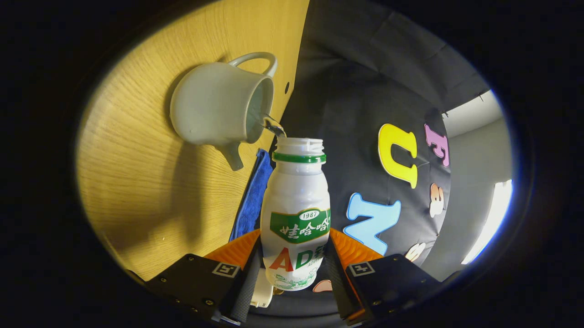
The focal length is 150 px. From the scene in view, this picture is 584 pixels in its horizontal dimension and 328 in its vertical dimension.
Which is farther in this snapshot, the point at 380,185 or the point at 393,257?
the point at 380,185

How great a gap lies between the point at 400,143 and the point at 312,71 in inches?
20.83

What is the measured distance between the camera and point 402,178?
505 millimetres

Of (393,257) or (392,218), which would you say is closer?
(393,257)

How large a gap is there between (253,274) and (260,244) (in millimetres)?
34

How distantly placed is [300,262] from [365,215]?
0.466 metres

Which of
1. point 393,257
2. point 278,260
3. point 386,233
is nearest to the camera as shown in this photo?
point 393,257

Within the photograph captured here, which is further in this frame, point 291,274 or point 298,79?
point 298,79

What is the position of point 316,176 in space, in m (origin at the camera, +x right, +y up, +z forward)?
(0.015, -0.006, 0.095)

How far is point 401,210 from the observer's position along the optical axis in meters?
0.480

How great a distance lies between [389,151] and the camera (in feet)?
1.702

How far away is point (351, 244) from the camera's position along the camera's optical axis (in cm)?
9.6

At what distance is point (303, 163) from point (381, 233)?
0.590m

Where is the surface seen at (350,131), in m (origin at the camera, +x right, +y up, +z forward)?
(0.221, 0.158, 0.523)

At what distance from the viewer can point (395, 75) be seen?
1.436ft

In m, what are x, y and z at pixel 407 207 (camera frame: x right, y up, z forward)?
(0.511, -0.203, 0.485)

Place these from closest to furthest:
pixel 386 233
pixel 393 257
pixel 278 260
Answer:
pixel 393 257
pixel 278 260
pixel 386 233

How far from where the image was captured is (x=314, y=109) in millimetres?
519

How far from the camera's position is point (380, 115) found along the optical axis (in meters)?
0.525

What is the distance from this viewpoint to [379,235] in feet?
1.493

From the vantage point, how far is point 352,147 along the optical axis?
517mm

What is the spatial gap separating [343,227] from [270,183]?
46.6cm

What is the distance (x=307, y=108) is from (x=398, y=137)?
1.431 ft
